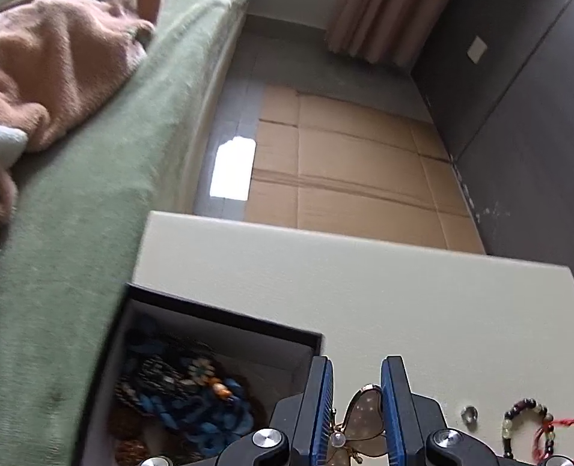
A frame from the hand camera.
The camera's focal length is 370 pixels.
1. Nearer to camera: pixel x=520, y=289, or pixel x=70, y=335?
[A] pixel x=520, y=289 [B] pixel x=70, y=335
[B] pixel x=70, y=335
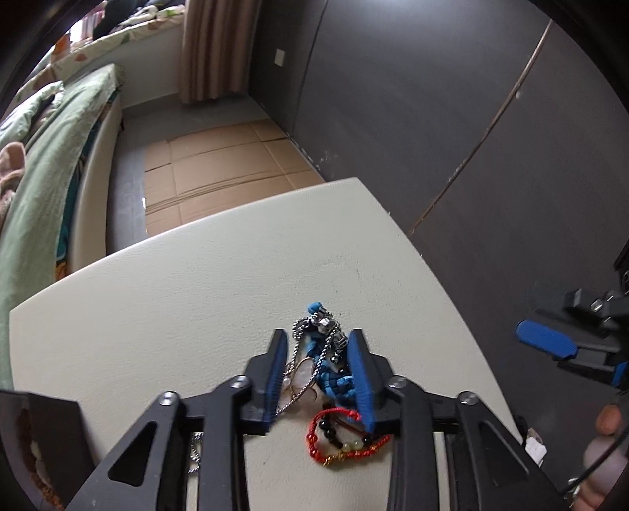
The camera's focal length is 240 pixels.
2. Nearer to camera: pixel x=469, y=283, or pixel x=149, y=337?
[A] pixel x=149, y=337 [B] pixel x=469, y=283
[A] pixel x=149, y=337
